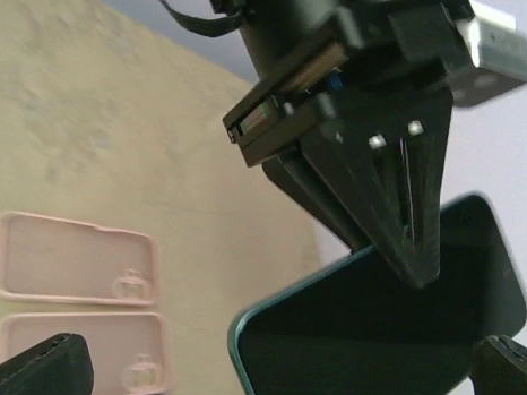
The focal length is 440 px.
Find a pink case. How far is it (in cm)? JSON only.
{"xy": [54, 259], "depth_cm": 39.2}
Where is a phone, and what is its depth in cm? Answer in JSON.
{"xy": [343, 358], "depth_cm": 16.6}
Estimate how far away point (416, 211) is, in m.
0.182
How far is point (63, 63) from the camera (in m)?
0.484
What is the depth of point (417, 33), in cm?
14.1
